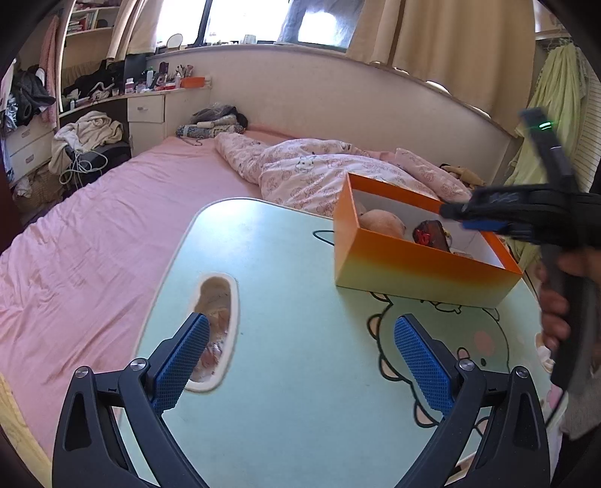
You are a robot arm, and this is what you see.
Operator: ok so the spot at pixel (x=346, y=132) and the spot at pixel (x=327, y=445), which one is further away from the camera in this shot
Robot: The spot at pixel (x=346, y=132).
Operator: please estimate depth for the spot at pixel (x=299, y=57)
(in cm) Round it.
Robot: 95cm.
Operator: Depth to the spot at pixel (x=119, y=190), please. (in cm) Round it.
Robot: 65cm.
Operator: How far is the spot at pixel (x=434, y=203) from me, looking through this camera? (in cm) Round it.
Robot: 28cm.
